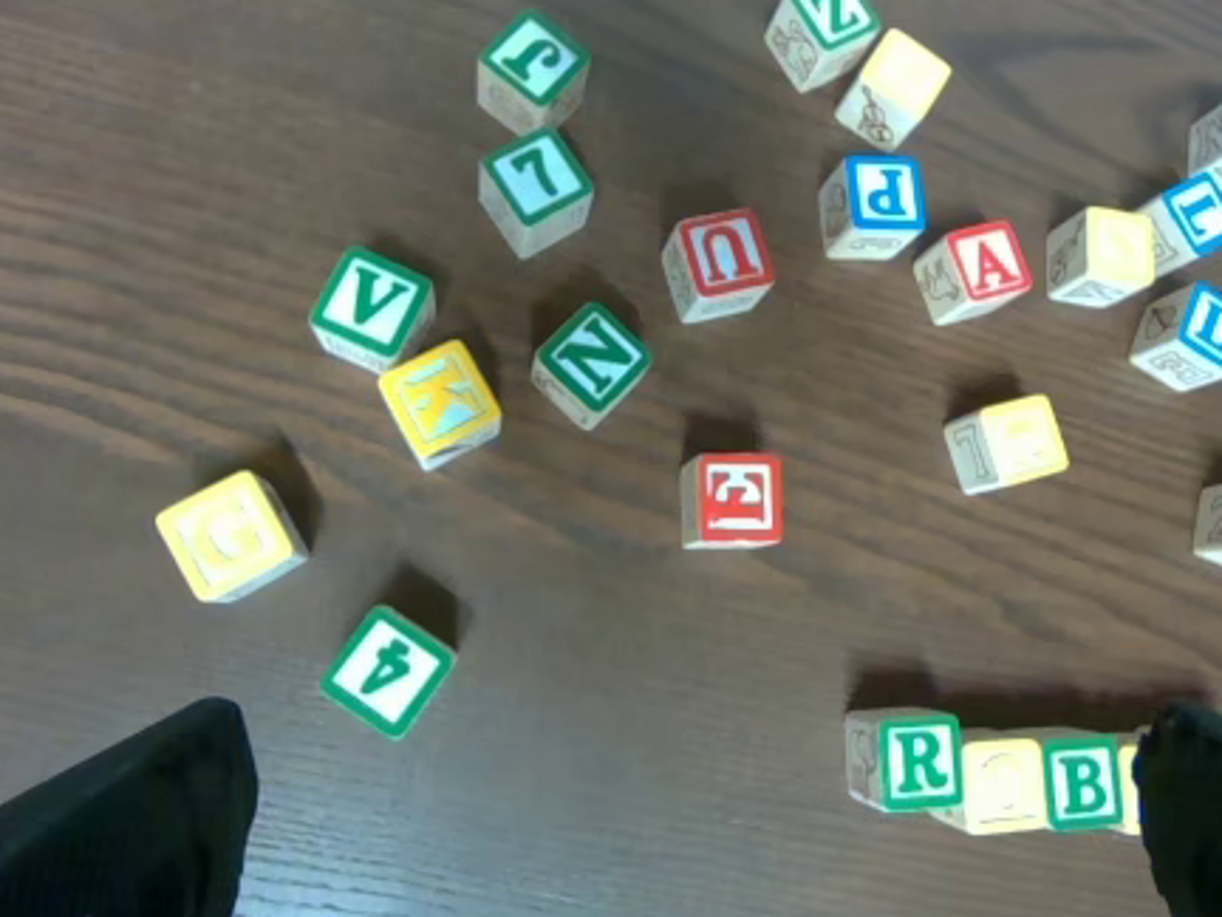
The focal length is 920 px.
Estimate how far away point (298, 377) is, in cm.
31.7
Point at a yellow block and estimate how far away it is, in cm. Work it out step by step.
Position in the image: (224, 527)
Opposite edges: (205, 491), (258, 587)
Apparent span = √((258 − 205)² + (587 − 491)²) = 110 px
Physical span ≈ 3.3 cm
Depth = focal length × physical span ÷ apparent span = 920 × 3.3 ÷ 110 = 27.6 cm
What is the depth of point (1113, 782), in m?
0.321
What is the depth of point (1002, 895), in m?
0.336
